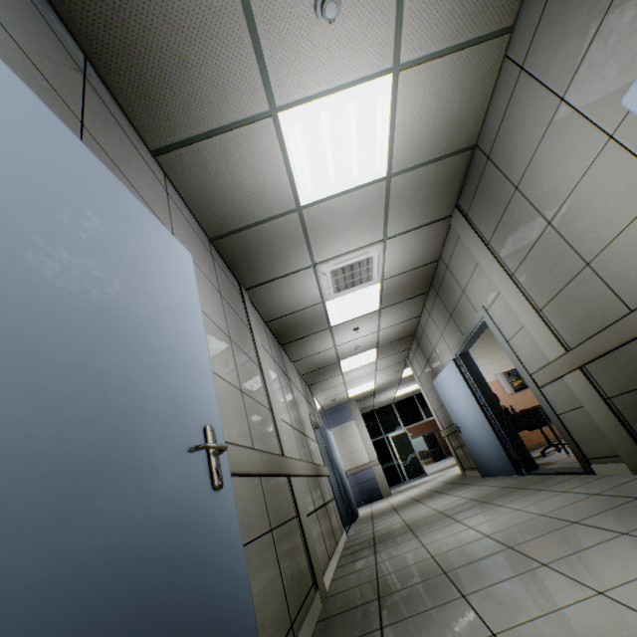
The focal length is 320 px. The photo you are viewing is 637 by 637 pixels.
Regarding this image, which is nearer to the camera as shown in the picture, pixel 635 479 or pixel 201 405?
pixel 201 405

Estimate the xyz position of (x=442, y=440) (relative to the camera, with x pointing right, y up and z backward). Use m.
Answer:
(9.96, -9.80, -25.61)

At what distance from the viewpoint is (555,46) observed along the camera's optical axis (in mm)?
2248

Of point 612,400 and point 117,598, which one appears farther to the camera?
point 612,400

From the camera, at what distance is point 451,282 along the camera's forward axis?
504 centimetres

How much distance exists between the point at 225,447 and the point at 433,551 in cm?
274

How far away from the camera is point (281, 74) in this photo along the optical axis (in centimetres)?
225

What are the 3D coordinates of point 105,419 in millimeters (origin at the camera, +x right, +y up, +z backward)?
(-511, -242, -762)

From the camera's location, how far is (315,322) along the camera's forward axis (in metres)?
5.64

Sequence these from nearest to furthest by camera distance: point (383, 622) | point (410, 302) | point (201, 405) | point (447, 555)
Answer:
point (201, 405)
point (383, 622)
point (447, 555)
point (410, 302)

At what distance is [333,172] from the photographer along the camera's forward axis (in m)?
3.09

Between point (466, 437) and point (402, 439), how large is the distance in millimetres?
8222

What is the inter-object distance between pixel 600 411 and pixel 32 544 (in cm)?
400

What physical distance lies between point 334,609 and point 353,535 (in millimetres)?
3256

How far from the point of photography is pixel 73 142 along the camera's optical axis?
108 cm

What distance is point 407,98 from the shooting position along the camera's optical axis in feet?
8.83

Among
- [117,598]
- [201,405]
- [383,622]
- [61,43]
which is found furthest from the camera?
[383,622]

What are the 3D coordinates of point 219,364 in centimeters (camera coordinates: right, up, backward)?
(-70, -33, -225)

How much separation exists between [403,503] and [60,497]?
310 inches

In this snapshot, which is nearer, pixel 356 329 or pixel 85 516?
pixel 85 516

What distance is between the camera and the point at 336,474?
7141mm

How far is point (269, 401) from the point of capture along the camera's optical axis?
335 cm

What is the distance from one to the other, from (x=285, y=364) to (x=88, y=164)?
189 inches
